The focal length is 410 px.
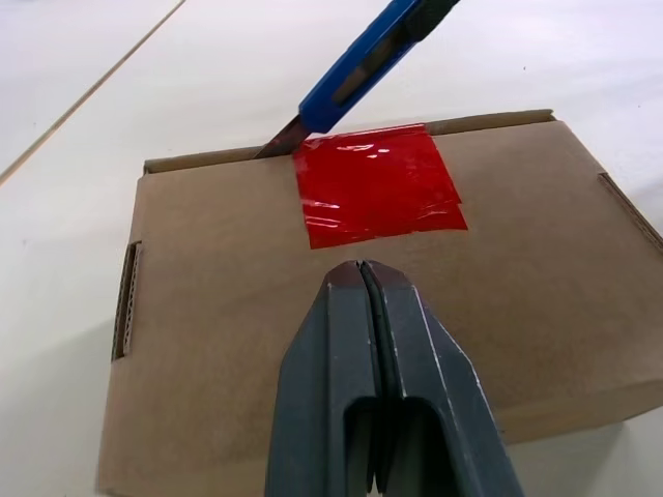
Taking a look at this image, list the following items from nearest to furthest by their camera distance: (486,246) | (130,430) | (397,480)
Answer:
(397,480)
(130,430)
(486,246)

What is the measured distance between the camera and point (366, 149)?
0.14m

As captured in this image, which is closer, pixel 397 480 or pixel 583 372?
pixel 397 480

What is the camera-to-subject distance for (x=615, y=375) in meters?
0.09

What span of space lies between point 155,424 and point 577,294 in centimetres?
10.5

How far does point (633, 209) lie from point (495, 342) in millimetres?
68

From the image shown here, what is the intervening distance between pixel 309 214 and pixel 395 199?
2.6cm

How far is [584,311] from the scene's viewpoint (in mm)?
101

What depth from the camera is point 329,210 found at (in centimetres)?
12.1

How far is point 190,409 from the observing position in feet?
0.29

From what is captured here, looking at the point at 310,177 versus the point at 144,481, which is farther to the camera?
the point at 310,177

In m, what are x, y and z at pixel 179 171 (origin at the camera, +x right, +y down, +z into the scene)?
(-0.049, -0.025, 0.131)

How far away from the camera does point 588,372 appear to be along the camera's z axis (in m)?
0.09

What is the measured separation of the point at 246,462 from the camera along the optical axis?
7.8 cm

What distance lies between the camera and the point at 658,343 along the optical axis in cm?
9.5

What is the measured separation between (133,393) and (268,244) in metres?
0.05

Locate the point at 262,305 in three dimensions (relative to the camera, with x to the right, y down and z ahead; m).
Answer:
(-0.017, 0.014, 0.103)

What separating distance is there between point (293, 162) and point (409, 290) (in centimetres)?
7.4

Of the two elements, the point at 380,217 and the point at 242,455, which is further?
the point at 380,217

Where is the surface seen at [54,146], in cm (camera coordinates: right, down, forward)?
(-16.5, -6.2, 24.0)

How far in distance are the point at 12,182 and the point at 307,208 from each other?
0.20 meters

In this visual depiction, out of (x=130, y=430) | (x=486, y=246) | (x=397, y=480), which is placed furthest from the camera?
(x=486, y=246)

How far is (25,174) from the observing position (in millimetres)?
226
